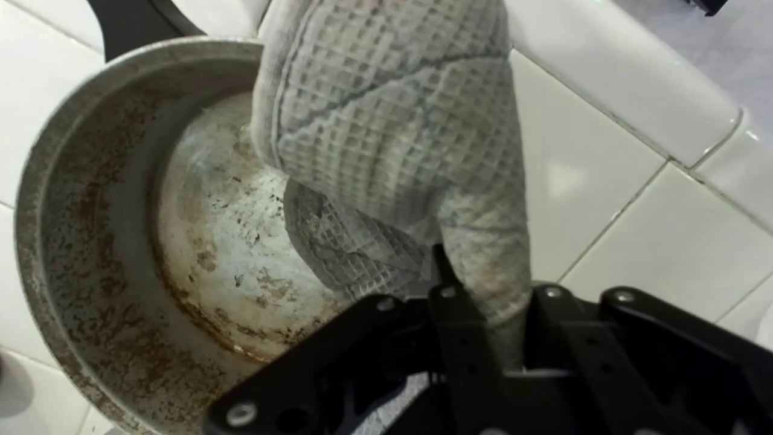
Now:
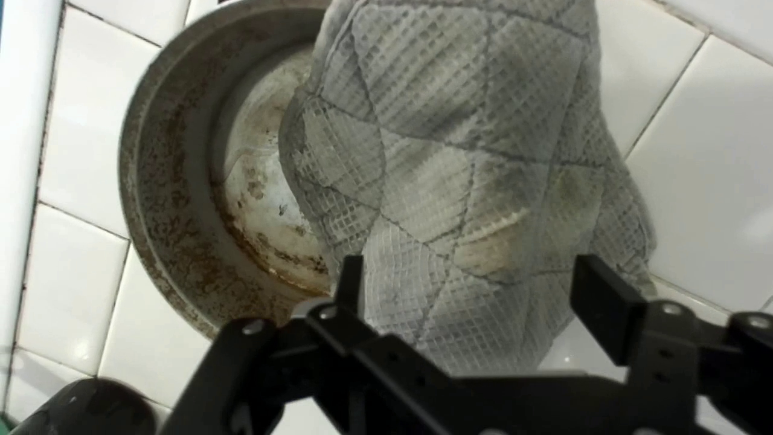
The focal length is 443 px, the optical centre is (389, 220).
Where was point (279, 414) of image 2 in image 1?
on the gripper
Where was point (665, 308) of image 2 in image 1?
on the gripper
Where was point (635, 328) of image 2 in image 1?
on the gripper
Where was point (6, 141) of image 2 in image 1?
out of view
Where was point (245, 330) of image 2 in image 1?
on the gripper
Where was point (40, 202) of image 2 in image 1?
out of view
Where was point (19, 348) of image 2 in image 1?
out of view
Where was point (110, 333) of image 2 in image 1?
out of view
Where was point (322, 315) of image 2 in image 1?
on the gripper
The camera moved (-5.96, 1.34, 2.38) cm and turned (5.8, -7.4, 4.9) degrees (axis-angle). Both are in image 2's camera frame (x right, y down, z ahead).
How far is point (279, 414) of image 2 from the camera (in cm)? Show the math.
Match in image 1: it moves with the camera, so can't triangulate
Estimated depth ~ 11.5 cm
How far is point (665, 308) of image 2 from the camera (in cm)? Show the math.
Match in image 1: it moves with the camera, so can't triangulate
Estimated depth ~ 11.9 cm
